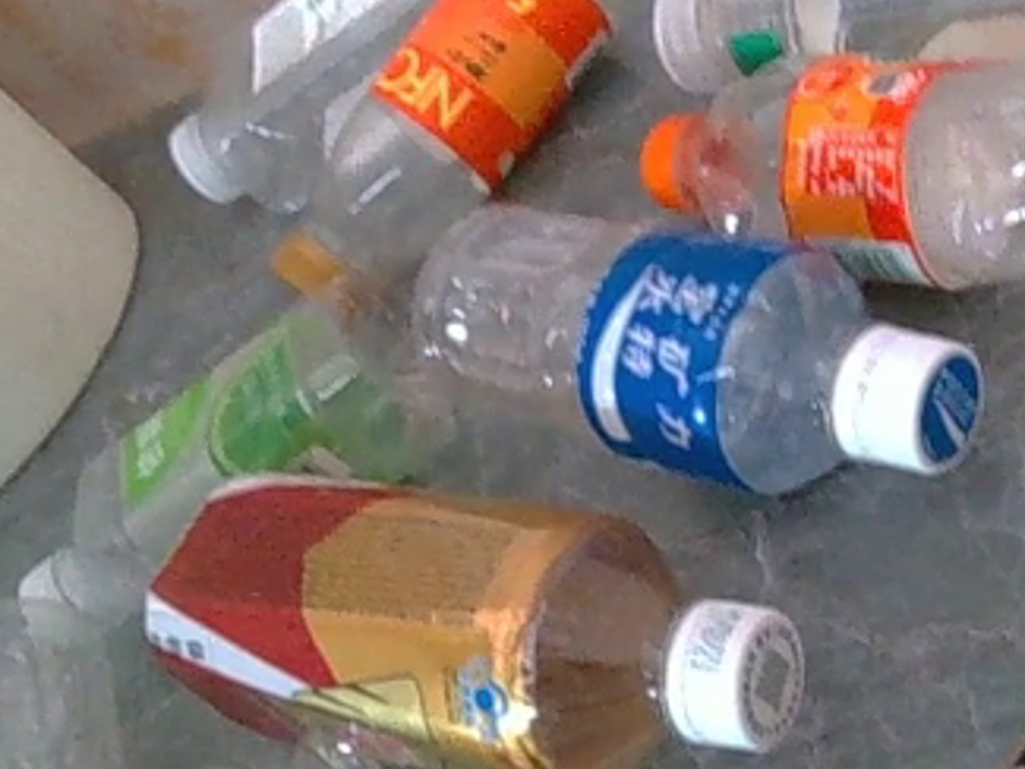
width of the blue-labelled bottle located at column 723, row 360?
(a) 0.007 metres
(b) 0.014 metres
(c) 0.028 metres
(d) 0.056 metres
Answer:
(d) 0.056 metres
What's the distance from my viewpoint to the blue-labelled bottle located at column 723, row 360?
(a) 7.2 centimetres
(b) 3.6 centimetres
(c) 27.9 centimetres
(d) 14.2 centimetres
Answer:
(c) 27.9 centimetres
